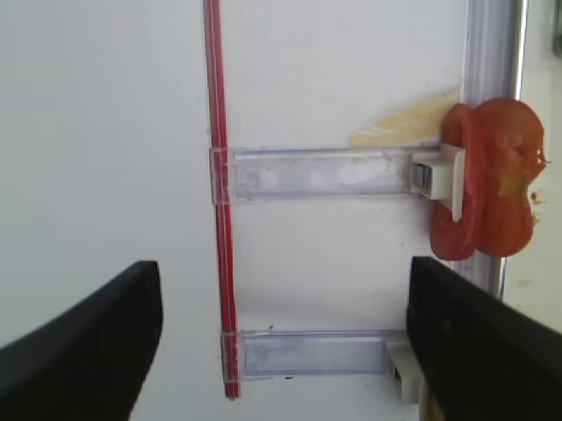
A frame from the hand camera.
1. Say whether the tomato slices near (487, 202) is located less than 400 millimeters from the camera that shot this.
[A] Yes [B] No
[A]
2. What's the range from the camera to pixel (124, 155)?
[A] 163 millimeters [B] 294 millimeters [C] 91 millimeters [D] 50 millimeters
[B]
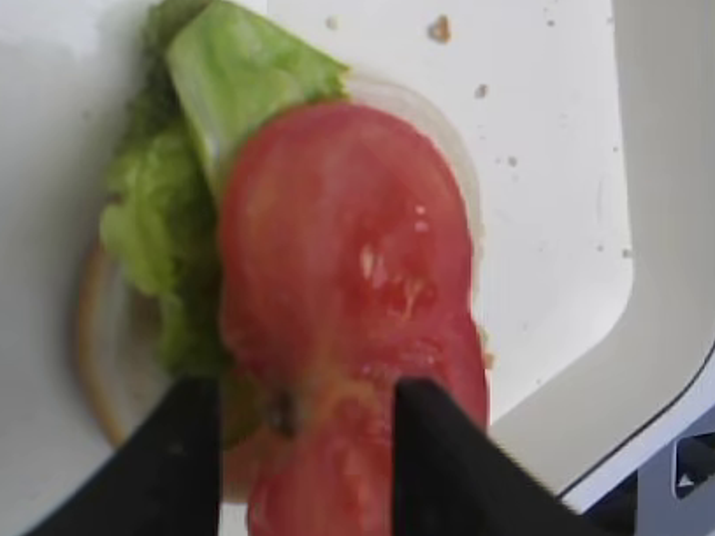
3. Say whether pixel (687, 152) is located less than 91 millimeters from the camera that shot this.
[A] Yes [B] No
[B]
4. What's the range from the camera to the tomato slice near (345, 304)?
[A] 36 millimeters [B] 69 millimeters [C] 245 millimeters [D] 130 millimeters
[D]
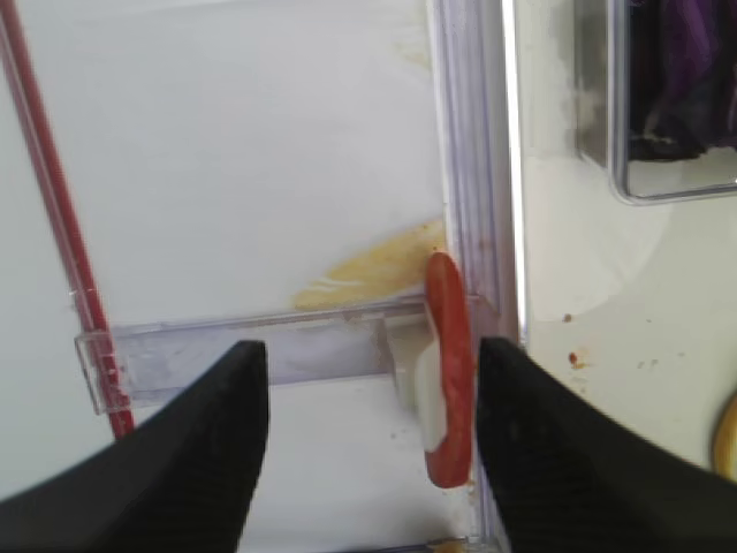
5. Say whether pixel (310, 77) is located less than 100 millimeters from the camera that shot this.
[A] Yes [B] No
[B]
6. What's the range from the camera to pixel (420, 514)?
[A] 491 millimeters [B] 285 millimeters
[B]
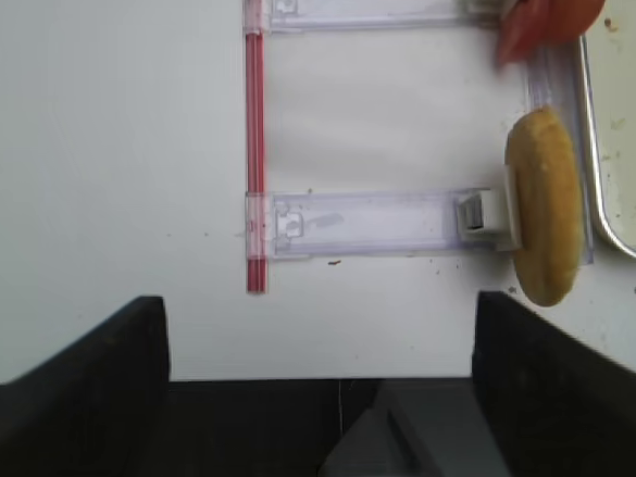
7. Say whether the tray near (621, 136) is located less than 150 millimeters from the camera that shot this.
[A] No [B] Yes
[A]
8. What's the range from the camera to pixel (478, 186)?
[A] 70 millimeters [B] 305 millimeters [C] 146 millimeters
[B]
